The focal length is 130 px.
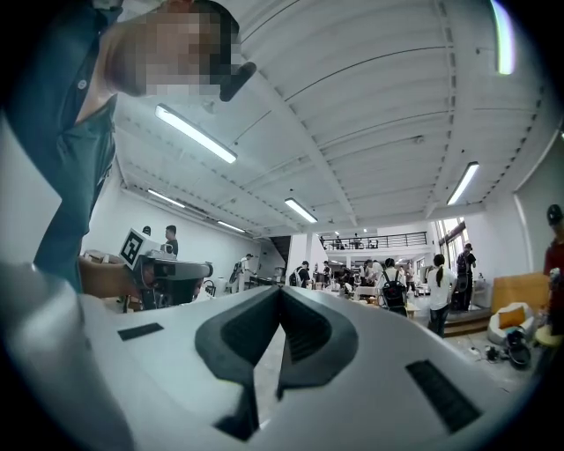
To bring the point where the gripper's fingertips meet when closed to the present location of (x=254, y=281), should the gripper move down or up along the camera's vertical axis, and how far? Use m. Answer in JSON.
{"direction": "down", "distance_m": 2.151}

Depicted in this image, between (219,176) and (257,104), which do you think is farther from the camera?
(219,176)

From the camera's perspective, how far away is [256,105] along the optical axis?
1171mm

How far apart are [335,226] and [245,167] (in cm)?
305.0

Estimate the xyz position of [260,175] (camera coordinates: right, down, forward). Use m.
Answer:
(-0.411, -0.895, 2.394)

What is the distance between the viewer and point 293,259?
4.635 m

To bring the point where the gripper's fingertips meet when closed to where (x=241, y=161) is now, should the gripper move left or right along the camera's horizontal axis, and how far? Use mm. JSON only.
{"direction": "left", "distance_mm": 689}

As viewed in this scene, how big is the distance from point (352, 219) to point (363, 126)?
94.39 inches

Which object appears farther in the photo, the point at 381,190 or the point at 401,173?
the point at 381,190

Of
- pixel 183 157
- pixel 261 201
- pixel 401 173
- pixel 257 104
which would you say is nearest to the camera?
pixel 257 104

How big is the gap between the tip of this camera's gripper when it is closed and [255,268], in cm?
556.1

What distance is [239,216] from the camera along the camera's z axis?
4.584m

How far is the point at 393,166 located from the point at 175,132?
11.084 ft

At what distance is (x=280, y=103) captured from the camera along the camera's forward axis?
3.586ft

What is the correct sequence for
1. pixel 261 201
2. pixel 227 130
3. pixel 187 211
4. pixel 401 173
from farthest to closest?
pixel 187 211, pixel 261 201, pixel 401 173, pixel 227 130

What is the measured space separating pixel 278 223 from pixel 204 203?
97.98 inches

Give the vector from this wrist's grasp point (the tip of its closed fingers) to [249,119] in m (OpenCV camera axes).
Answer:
(-0.386, -1.312, 1.239)

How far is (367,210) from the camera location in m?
3.061

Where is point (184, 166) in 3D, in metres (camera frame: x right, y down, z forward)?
(-2.009, -1.166, 2.261)

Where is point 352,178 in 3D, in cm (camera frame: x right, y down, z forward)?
(120.7, -78.5, 209.7)

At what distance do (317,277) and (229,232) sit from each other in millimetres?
3852

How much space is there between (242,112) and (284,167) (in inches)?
41.88

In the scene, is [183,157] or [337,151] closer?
[337,151]

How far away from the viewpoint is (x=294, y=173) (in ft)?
7.361

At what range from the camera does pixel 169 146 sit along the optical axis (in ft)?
5.697

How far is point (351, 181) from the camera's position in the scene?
2183mm

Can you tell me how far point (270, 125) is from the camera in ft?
4.637
